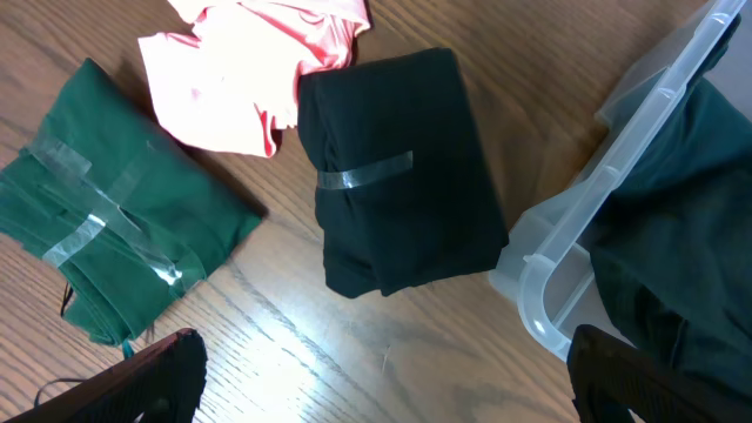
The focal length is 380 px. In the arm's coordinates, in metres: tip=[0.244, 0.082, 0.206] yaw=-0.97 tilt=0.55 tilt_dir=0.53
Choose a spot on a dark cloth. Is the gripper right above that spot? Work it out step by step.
Dark cloth: at (414, 225)
Going straight down, the gripper lands at: (366, 282)
Error right in the picture ~ 0.033 m
Error up in the picture ~ 0.041 m
Picture right, in the arm's axes = (cos(yaw), sin(yaw)) = (cos(-0.97), sin(-0.97)) = (0.565, -0.825)
Picture up, in the arm's axes = (-sin(yaw), cos(yaw)) = (0.825, 0.565)
Move = error right * picture right + error up * picture up = 0.033 * (0.565, -0.825) + 0.041 * (0.825, 0.565) = (0.052, -0.004) m
New position = tip + move = (0.244, 0.082) + (0.052, -0.004) = (0.296, 0.078) m
Distance to move = sqrt(0.052**2 + (-0.004)**2) = 0.052 m
Lined up (within 0.02 m)? 0.052 >= 0.02, so no
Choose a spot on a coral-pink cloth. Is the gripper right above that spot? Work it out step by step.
Coral-pink cloth: at (223, 74)
Going straight down, the gripper lands at: (366, 282)
Error right in the picture ~ -0.112 m
Error up in the picture ~ 0.157 m
Picture right, in the arm's axes = (cos(yaw), sin(yaw)) = (cos(-0.97), sin(-0.97)) = (0.565, -0.825)
Picture up, in the arm's axes = (-sin(yaw), cos(yaw)) = (0.825, 0.565)
Move = error right * picture right + error up * picture up = -0.112 * (0.565, -0.825) + 0.157 * (0.825, 0.565) = (0.066, 0.181) m
New position = tip + move = (0.244, 0.082) + (0.066, 0.181) = (0.310, 0.263) m
Distance to move = sqrt(0.066**2 + 0.181**2) = 0.193 m
Lined up (within 0.02 m)? 0.193 >= 0.02, so no
